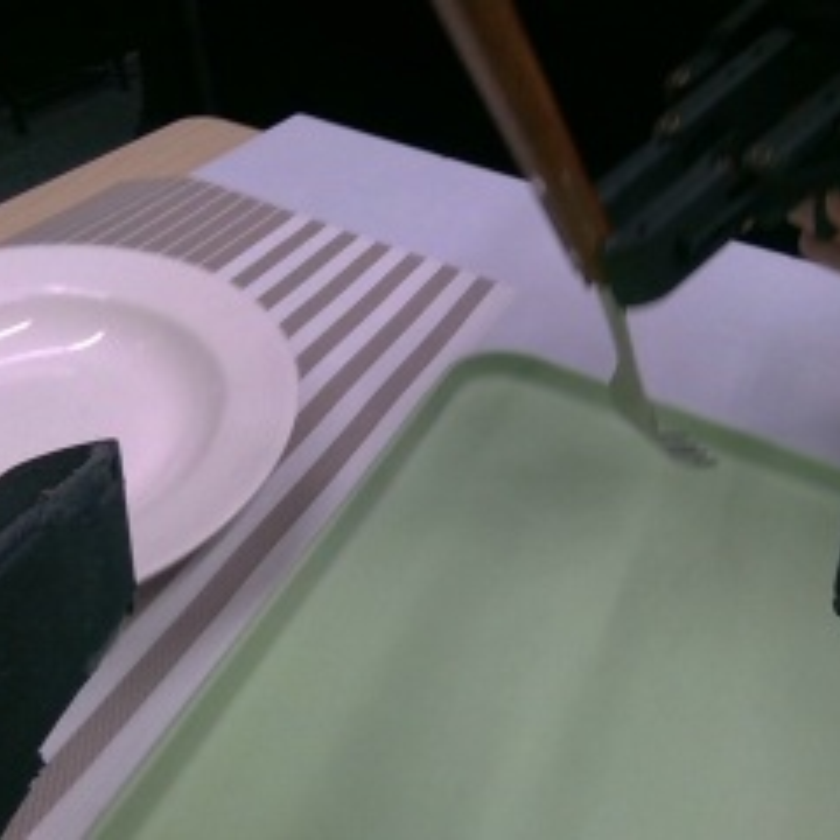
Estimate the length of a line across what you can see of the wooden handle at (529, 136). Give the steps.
Actual span ≈ 1.3 cm
Opposite edges: (508, 147), (562, 120)
Span in pixels = √((562 − 508)² + (147 − 120)²) = 60 px
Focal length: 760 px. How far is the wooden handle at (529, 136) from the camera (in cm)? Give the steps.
Depth = focal length × actual span / span in pixels = 760 × 1.3 / 60 = 16.5 cm
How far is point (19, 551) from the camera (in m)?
0.066
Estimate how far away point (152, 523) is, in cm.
25.6
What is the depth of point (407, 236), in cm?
46.8
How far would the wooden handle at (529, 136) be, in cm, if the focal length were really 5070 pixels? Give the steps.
Depth = focal length × actual span / span in pixels = 5070 × 1.3 / 60 = 109.8 cm
